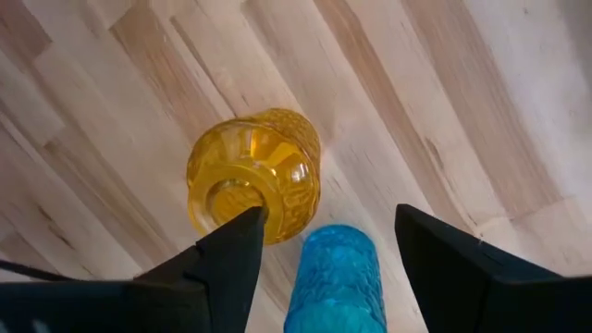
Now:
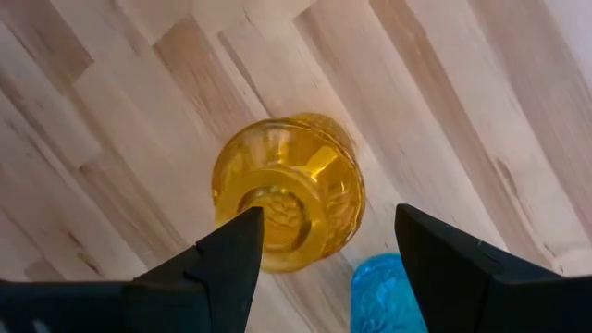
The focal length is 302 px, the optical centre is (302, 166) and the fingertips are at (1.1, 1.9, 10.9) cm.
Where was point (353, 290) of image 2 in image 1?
[302, 257]
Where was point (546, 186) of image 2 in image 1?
[467, 162]
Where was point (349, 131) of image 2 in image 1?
[296, 114]
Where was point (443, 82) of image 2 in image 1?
[377, 68]
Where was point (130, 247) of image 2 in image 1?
[98, 219]
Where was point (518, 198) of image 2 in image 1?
[444, 172]
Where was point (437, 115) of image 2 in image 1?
[372, 98]
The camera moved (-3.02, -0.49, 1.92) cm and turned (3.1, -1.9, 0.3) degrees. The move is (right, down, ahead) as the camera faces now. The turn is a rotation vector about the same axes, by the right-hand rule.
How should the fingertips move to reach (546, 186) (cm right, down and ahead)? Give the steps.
Same point in image 1: (467, 162)
Lens distortion: small
Corrected for the turn = (467, 162) rotated by (-3.1, 1.9, -0.3) degrees = (480, 178)
Parallax in x = 480 - 546 = -66 px
Pixels from centre = 480 - 302 = 178 px
Depth = (focal length × move right - pixels from centre × move ahead) / parallax = (302 × (-3.02) - 178 × 1.92) / (-66) = (-912.04 - 341.76) / (-66) = -1253.8 / (-66) = 19.0 cm
Right of the camera ≈ 15.6 cm
Down from the camera ≈ 1.3 cm
Offset = (right, down, depth) - fingertips = (15.6, 1.3, 19.0) - (1.1, 1.9, 10.9) = (14.5, -0.6, 8.1) cm
Between the fingers? no
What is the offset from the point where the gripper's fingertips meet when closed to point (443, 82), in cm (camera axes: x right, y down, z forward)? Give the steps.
Same point in image 1: (377, 68)
Lens distortion: small
Corrected for the turn = (377, 68) rotated by (-3.1, 1.9, -0.3) degrees = (386, 85)
Parallax in x = 386 - 443 = -57 px
Pixels from centre = 386 - 302 = 84 px
Depth = (focal length × move right - pixels from centre × move ahead) / parallax = (302 × (-3.02) - 84 × 1.92) / (-57) = (-912.04 - 161.28) / (-57) = -1073.32 / (-57) = 18.8 cm
Right of the camera = (x - centre x) × depth / focal length = (443 - 302) × 18.8 / 302 = 8.8 cm
Down from the camera = (y - centre y) × depth / focal length = (82 - 166) × 18.8 / 302 = -5.2 cm
Offset = (right, down, depth) - fingertips = (8.8, -5.2, 18.8) - (1.1, 1.9, 10.9) = (7.7, -7.1, 7.9) cm
Between the fingers? no
